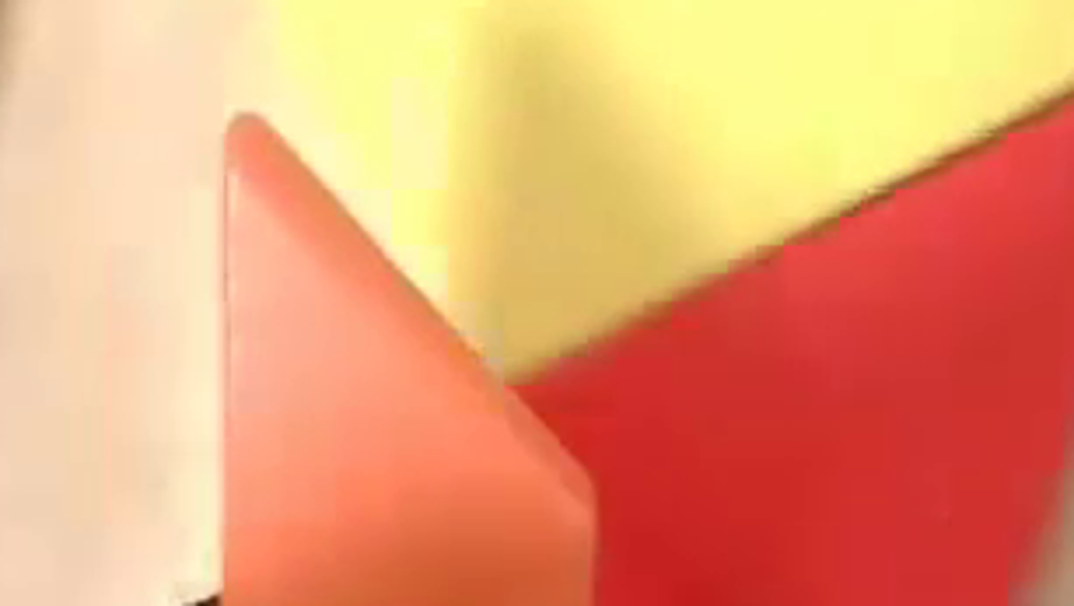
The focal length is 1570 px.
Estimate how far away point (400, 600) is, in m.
0.112
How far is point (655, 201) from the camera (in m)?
0.135
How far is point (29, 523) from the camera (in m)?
0.148
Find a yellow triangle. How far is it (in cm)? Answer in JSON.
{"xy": [606, 43], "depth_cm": 13.4}
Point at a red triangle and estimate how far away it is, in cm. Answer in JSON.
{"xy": [823, 446], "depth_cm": 13.6}
